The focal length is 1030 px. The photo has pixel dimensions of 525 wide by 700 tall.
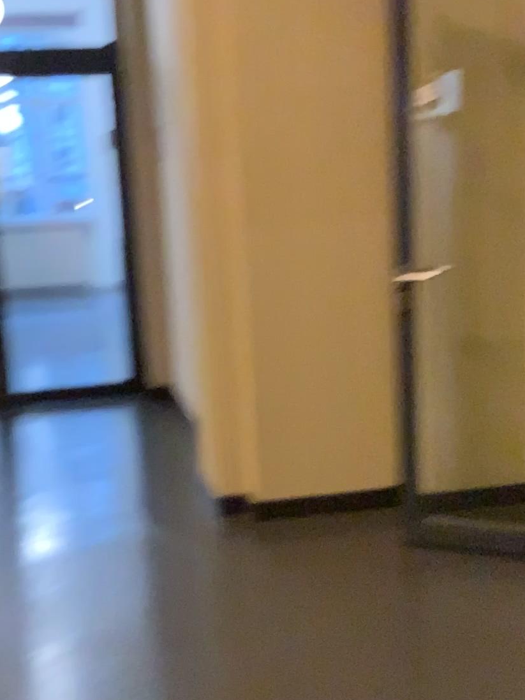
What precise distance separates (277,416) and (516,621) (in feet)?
4.65

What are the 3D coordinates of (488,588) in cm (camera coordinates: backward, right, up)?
(-349, 77, -81)

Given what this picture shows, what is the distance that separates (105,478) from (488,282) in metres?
1.92

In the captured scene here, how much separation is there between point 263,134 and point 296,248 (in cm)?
47

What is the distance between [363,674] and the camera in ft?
9.59

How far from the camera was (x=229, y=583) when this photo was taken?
3.61 metres

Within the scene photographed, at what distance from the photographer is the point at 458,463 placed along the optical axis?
4.13 m

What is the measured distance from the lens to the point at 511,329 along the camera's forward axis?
4.05 meters

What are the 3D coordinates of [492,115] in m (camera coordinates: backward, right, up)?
(-4.10, 0.91, 0.92)

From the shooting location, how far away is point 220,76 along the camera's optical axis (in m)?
4.07

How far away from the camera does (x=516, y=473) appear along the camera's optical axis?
4208mm

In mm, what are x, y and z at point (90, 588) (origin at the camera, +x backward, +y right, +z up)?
(-3607, -610, -848)

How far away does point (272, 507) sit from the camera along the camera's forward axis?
4.32m

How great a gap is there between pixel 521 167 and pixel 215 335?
1.37 m

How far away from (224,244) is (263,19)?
883 mm

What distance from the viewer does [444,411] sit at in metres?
4.04

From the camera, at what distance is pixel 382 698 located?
110 inches
